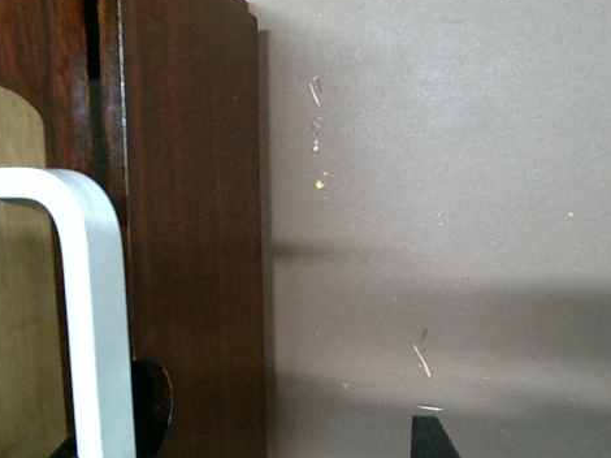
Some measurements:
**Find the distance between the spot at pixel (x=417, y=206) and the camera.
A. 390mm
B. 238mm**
B

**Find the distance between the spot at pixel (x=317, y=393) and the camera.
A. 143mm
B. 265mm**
B

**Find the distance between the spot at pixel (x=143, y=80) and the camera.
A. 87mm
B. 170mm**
B

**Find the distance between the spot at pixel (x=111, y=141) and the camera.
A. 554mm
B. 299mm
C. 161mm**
C

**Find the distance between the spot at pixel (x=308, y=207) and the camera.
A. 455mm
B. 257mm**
B

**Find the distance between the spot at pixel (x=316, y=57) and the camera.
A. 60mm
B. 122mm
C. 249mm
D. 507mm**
C

